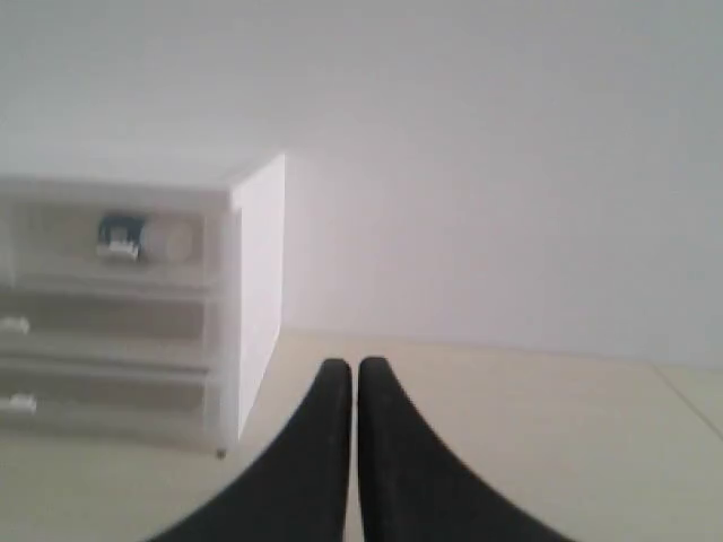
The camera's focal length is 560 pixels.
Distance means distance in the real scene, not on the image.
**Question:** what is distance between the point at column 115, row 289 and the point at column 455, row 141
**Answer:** About 374 millimetres.

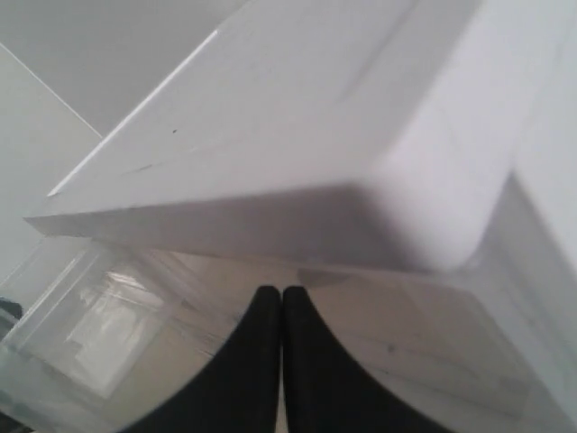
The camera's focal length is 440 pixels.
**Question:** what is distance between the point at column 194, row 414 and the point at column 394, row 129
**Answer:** About 50 millimetres.

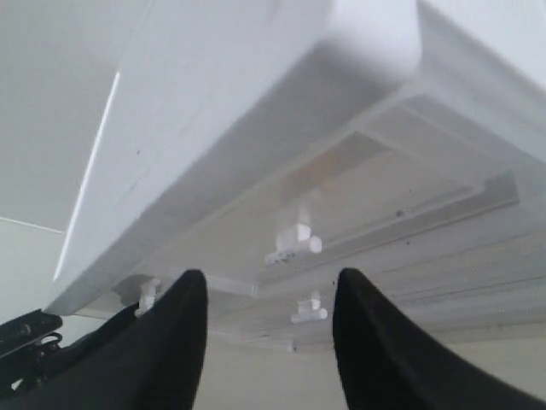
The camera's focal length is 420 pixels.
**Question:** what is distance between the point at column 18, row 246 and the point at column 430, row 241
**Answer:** About 933 millimetres.

